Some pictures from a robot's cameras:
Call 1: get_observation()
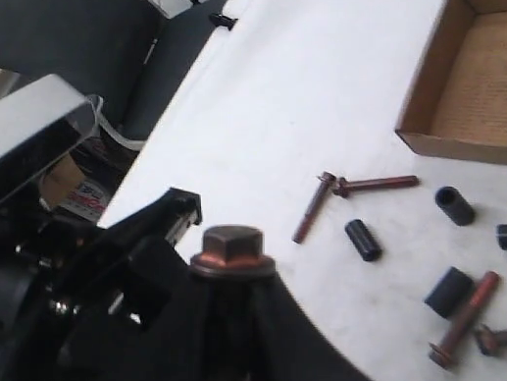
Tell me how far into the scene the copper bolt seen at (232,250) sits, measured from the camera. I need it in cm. 11.2 centimeters
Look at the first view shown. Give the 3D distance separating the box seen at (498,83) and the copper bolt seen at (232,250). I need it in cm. 37.2 centimeters
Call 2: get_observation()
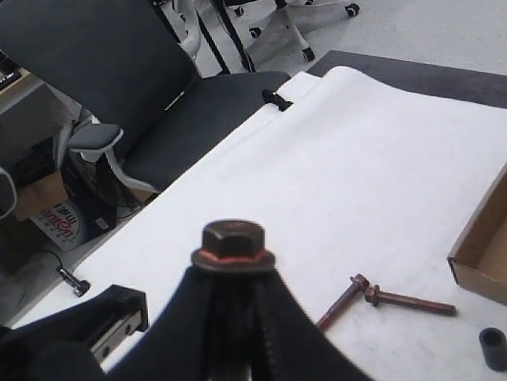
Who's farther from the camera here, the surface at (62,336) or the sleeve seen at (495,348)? The sleeve seen at (495,348)
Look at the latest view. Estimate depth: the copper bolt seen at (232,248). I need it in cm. 10.7 centimeters
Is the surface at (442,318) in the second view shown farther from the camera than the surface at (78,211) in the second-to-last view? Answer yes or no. No
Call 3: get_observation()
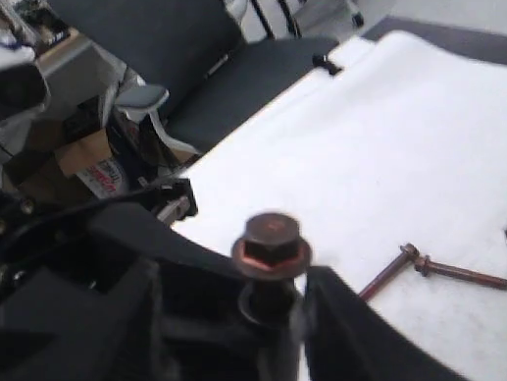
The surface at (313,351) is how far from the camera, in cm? 11.3 centimeters
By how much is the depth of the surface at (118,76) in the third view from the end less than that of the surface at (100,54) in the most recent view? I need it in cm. 25.5 centimeters
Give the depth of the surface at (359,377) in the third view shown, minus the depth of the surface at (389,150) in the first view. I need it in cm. -36.3 centimeters
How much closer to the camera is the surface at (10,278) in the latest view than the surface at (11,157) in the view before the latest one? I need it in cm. 181.5 centimeters
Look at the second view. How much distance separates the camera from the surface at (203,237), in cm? 11.3 centimeters
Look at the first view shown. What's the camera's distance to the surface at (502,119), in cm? 38.8 centimeters
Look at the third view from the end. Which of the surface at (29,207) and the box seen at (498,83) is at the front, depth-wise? The surface at (29,207)
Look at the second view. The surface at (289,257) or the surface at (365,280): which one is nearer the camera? The surface at (365,280)
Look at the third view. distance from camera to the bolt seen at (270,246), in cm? 11.1 centimeters
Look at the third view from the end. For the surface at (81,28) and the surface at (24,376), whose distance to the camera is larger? The surface at (81,28)
